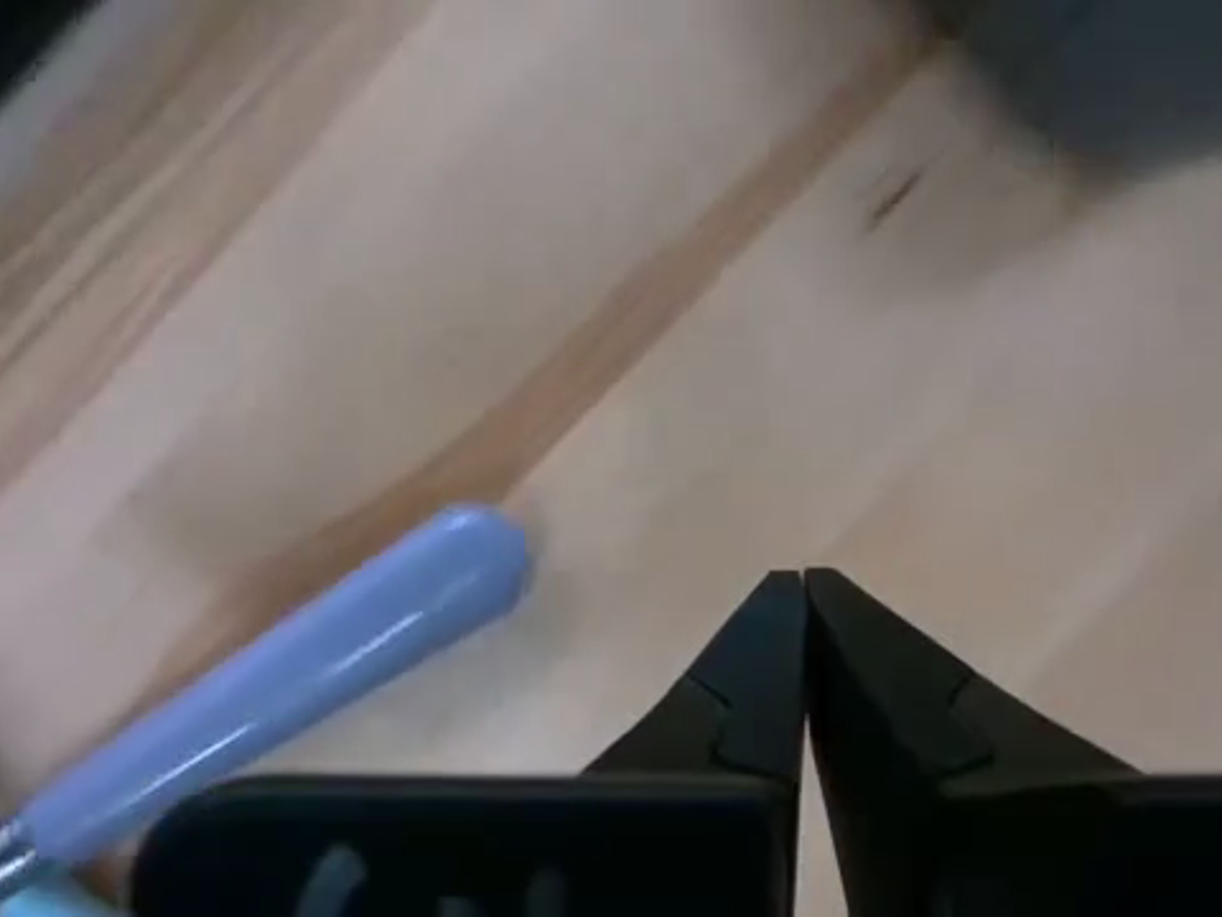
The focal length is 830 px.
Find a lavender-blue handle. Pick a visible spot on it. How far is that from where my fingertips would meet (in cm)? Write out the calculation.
Where the fingertips would meet: at (810, 610), depth ~ 11.0 cm
Lavender-blue handle: at (441, 584), depth ~ 11.7 cm
Forward = object depth - fingertip depth = 11.7 - 11.0 = 0.7 cm
Right of the fingertips ~ -5.2 cm
Down from the fingertips ~ -0.2 cm
Distance = sqrt(forward**2 + right**2 + down**2) = sqrt(0.7**2 + (-5.2)**2 + (-0.2)**2) = 5.3 cm
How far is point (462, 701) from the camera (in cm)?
12.9
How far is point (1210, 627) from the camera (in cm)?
13.8
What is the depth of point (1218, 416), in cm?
13.4
